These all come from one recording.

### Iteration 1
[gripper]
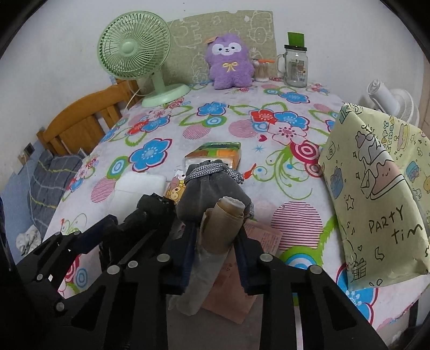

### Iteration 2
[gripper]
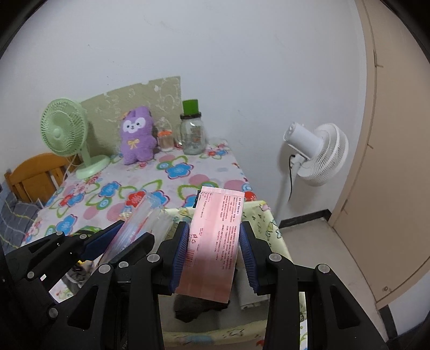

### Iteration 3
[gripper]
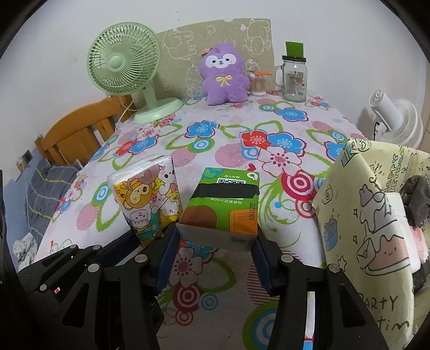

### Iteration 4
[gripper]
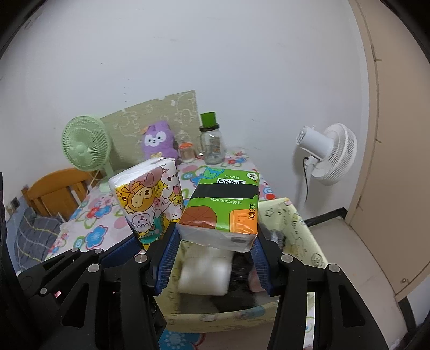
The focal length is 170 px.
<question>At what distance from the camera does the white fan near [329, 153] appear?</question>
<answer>56 centimeters</answer>
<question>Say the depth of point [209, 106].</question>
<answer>63 centimeters</answer>
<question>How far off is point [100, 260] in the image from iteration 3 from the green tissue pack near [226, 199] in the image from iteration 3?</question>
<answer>11 centimeters</answer>
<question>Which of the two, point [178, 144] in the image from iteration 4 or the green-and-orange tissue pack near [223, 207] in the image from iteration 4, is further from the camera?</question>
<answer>point [178, 144] in the image from iteration 4</answer>
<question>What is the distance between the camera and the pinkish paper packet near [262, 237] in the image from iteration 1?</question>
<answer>14 centimeters</answer>
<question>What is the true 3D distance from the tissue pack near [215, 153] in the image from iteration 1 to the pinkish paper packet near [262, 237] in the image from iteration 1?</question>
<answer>10 centimeters</answer>
